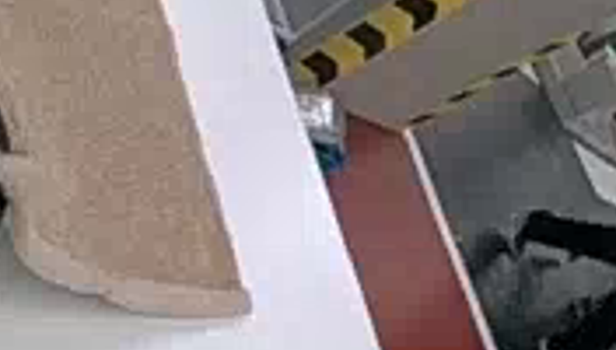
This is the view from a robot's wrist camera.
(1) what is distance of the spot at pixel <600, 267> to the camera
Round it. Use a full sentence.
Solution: Seen from the camera, the spot at pixel <600, 267> lies at a depth of 534 cm.
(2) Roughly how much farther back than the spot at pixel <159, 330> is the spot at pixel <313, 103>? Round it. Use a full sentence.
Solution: Compared with the spot at pixel <159, 330>, the spot at pixel <313, 103> is farther from the lens by 196 cm.
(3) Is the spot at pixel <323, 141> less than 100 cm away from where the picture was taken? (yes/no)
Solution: No
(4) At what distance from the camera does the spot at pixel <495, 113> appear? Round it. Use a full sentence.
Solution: From the viewpoint of this photo, the spot at pixel <495, 113> is 488 cm away.
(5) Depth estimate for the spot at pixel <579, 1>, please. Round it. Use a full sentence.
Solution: The range from the camera to the spot at pixel <579, 1> is 259 cm.
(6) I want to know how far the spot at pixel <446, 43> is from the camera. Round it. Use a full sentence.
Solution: From the lens, the spot at pixel <446, 43> is about 257 cm away.
